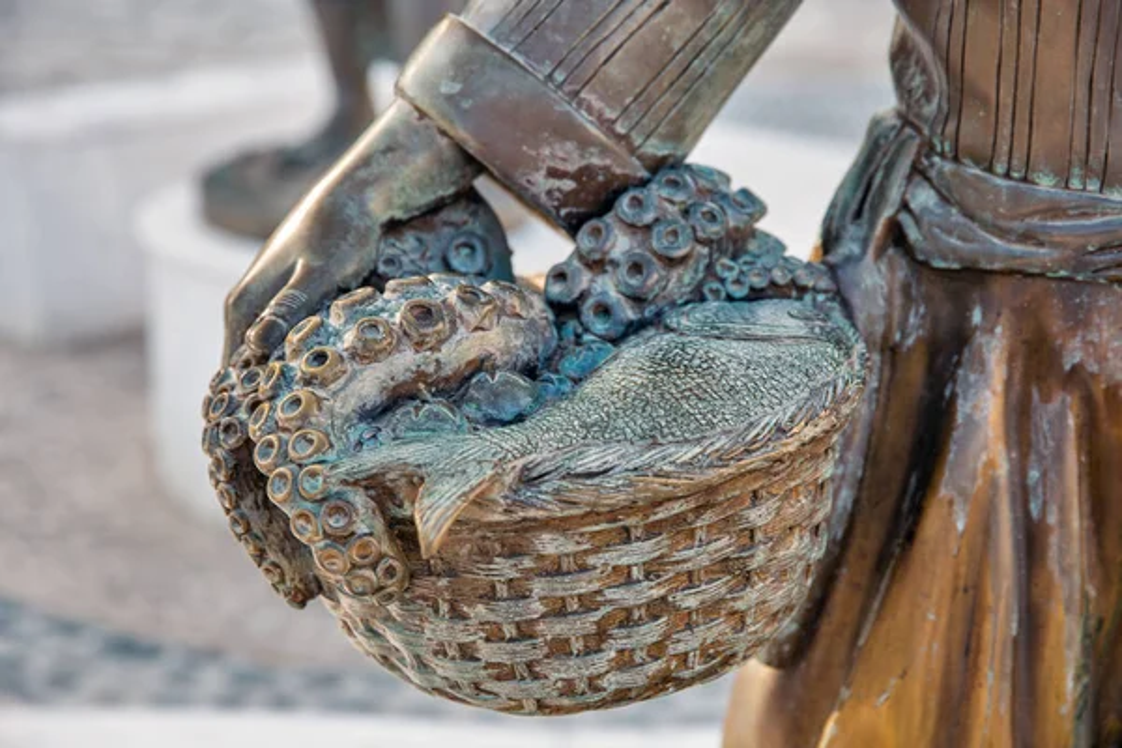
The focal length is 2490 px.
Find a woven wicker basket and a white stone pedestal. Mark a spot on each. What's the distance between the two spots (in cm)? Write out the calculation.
Woven wicker basket: pixel (603, 533), depth ~ 107.1 cm
White stone pedestal: pixel (535, 249), depth ~ 319.9 cm
Gap across the image ~ 23.4 cm
Depth gap = 319.9 - 107.1 = 212.8 cm
Straight-line distance = sqrt(gap across the image**2 + depth gap**2) = sqrt(23.4**2 + 212.8**2) = 214.1 cm
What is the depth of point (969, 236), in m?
1.19
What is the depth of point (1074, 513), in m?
1.21
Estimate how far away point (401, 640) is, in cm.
111.4
